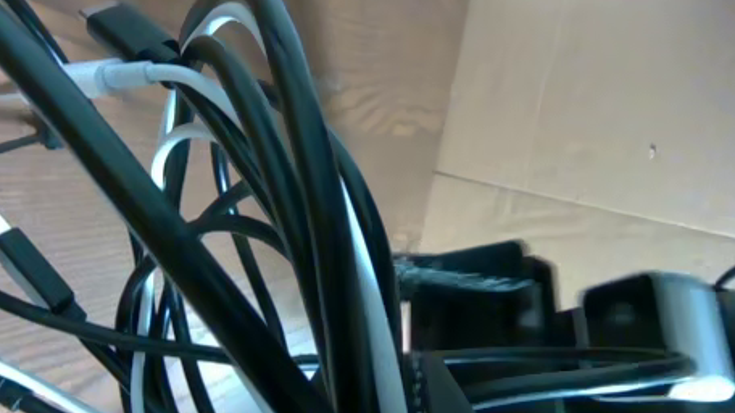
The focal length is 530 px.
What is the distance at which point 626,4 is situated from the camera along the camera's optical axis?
0.850 metres

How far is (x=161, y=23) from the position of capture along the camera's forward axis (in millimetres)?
331

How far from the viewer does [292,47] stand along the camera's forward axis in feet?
0.279

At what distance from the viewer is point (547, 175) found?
0.935 metres

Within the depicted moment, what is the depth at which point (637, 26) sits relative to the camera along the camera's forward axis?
84.6cm

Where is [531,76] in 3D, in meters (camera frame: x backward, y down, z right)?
(-0.923, -0.232, 0.293)

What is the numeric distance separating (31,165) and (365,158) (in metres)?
0.445

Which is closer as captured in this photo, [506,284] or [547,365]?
[547,365]

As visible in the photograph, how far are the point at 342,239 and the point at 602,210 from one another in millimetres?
928

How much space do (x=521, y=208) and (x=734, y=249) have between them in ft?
1.134

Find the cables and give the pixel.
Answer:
(274, 181)

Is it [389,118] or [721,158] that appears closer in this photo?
[389,118]

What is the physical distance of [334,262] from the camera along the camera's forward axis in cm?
7.6

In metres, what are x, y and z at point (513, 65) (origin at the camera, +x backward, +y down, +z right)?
(-0.931, -0.255, 0.263)

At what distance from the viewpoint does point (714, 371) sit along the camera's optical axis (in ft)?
0.558

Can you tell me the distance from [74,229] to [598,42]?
0.849m

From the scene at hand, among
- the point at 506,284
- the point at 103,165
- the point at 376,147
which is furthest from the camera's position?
the point at 376,147

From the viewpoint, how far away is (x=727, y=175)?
819 millimetres

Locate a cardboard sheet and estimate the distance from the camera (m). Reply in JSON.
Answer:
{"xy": [639, 115], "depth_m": 0.861}
